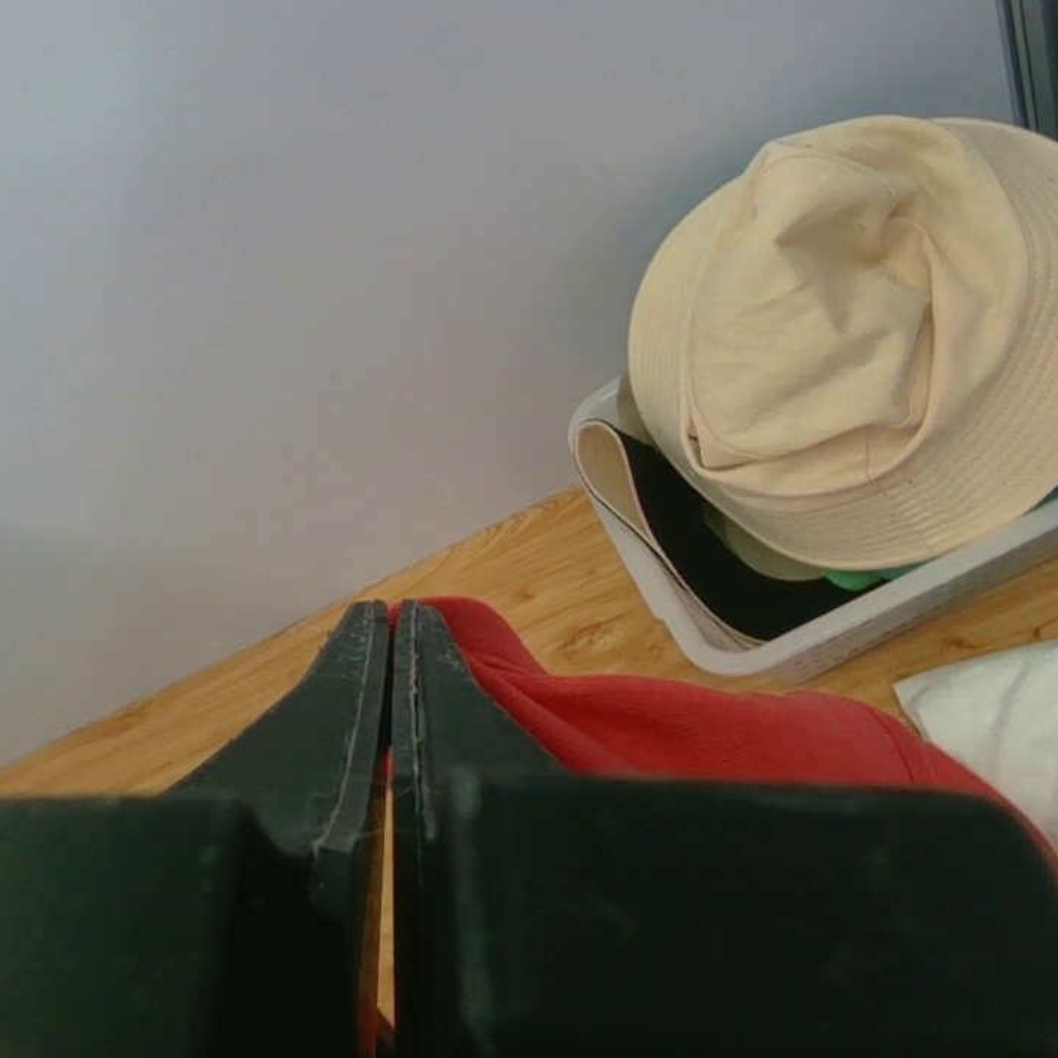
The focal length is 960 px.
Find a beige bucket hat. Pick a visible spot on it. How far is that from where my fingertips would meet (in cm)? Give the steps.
Where the fingertips would meet: pixel (384, 628), depth ~ 14.9 cm
Beige bucket hat: pixel (900, 295), depth ~ 47.4 cm
Forward = object depth - fingertip depth = 47.4 - 14.9 = 32.5 cm
Right of the fingertips ~ 25.5 cm
Down from the fingertips ~ -12.8 cm
Straight-line distance = sqrt(forward**2 + right**2 + down**2) = sqrt(32.5**2 + 25.5**2 + (-12.8)**2) = 43.2 cm
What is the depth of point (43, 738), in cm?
101.8
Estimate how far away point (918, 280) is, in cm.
48.8
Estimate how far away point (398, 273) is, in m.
0.658
